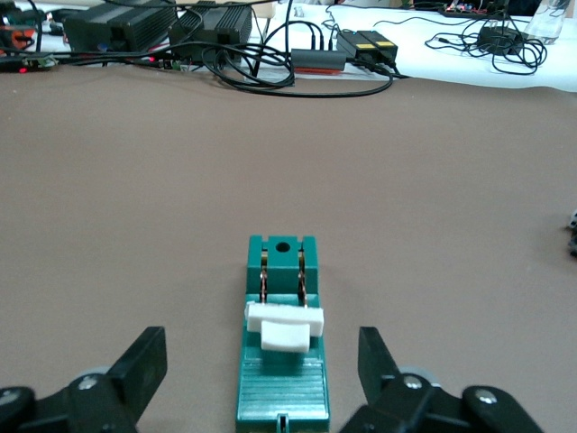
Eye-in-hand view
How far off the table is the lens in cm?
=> 19.7 cm
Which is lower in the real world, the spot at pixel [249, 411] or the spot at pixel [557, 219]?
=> the spot at pixel [557, 219]
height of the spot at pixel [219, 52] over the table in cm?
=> 2.9 cm
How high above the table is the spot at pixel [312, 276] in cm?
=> 4.2 cm
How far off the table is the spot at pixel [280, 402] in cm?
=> 2.7 cm
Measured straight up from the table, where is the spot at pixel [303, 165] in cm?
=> 0.0 cm
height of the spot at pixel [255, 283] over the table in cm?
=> 3.7 cm
